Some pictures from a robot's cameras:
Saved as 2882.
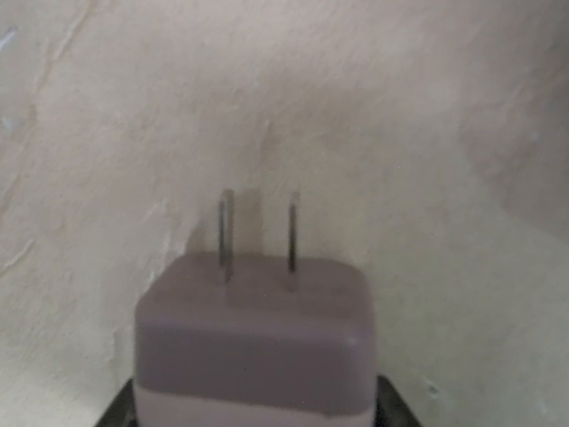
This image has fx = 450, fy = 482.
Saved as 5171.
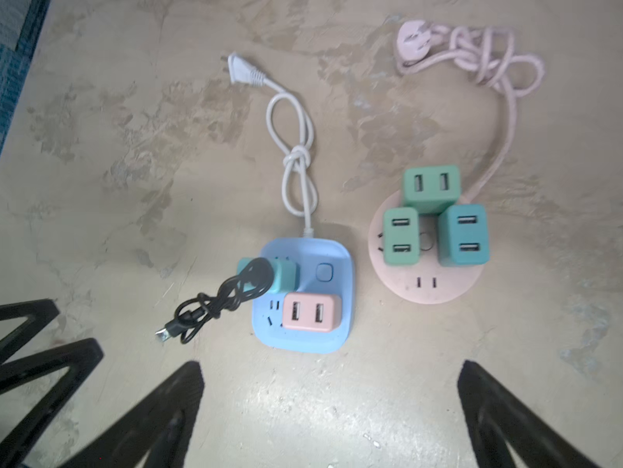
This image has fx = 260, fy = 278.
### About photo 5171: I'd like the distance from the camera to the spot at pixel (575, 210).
around 21.9 cm

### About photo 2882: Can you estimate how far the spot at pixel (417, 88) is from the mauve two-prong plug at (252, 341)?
around 5.3 cm

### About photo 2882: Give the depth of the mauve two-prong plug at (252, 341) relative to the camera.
around 7.4 cm

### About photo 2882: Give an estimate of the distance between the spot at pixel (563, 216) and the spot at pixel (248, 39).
around 6.9 cm

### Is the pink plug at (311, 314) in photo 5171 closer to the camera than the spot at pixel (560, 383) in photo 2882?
no

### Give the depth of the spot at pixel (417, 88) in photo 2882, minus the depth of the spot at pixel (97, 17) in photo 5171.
-35.7 cm

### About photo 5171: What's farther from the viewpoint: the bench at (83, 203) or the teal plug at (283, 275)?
the bench

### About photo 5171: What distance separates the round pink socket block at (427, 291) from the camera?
around 21.9 cm

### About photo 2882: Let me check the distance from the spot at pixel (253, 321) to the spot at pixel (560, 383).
around 6.6 cm

